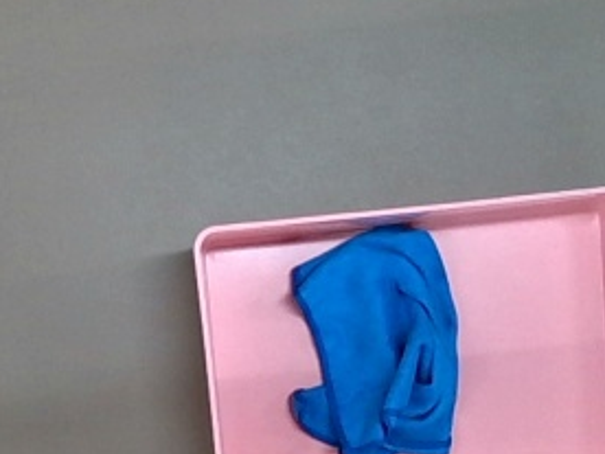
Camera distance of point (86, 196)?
62.8 cm
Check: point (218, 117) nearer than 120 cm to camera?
Yes
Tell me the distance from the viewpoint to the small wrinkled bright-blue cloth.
63.1 cm
